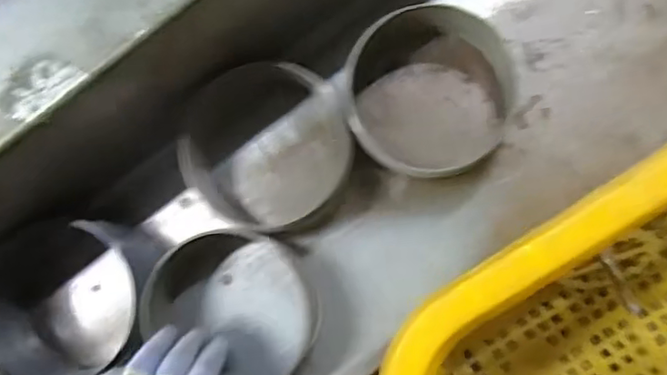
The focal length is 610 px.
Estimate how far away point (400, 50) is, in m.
0.477
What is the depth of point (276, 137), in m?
0.492
